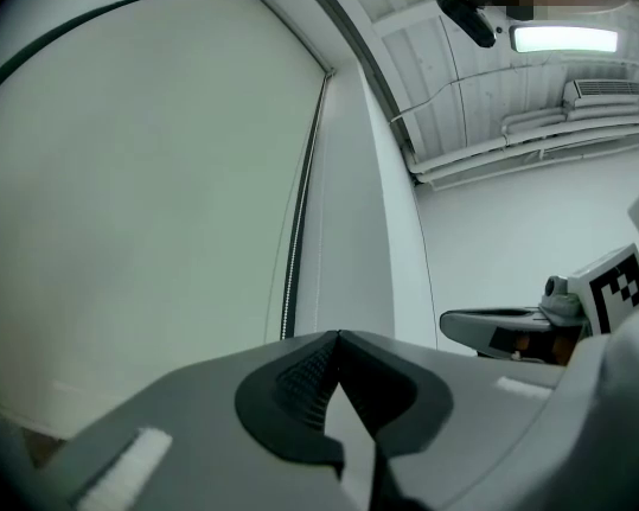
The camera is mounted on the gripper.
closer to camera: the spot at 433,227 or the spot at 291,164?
the spot at 291,164

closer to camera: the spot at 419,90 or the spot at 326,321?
the spot at 326,321

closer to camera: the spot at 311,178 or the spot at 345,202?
the spot at 345,202

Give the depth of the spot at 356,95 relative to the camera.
54.4 cm

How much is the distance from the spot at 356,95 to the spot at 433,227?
158.2 cm

